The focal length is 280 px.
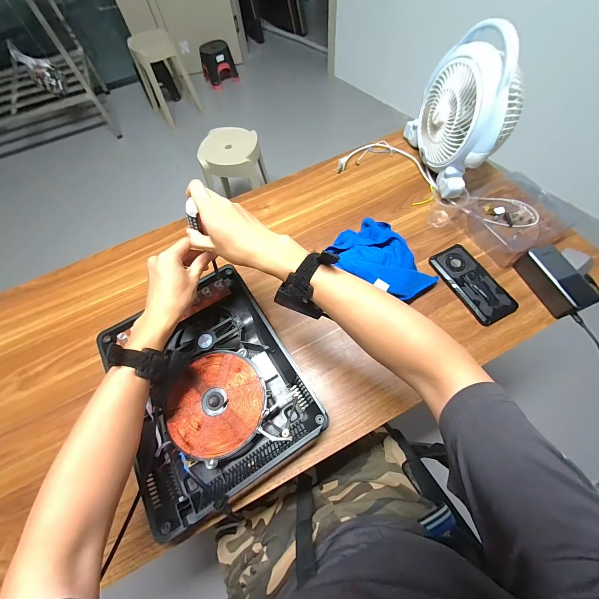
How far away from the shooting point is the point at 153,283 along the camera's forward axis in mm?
383

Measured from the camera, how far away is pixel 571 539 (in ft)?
0.59

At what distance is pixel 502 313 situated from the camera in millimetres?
512

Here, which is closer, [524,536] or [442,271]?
[524,536]

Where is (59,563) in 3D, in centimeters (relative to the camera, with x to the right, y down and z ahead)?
(-20.3, 22.3, 23.6)

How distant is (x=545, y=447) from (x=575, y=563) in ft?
0.23

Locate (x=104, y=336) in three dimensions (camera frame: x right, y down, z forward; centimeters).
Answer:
(-34.8, 6.6, 49.6)

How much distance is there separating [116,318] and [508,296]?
30.70 inches

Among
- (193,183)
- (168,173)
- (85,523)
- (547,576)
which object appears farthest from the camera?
(168,173)

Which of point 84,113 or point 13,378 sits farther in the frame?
point 84,113

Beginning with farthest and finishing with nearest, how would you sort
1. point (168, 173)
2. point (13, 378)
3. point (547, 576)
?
point (168, 173), point (13, 378), point (547, 576)

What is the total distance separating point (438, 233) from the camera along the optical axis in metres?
0.62

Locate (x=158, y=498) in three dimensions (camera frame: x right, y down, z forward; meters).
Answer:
(-0.203, 0.287, 0.401)

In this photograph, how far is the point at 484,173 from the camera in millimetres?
712

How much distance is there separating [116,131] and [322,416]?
2586 mm

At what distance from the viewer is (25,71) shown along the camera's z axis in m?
1.72

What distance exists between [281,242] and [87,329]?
0.48 metres

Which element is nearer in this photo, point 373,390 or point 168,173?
point 373,390

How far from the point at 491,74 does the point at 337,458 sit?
822 millimetres

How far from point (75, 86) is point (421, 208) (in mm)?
2428

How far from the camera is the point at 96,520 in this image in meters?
0.27

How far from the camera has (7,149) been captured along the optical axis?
6.318 feet

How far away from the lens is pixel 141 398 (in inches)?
13.05
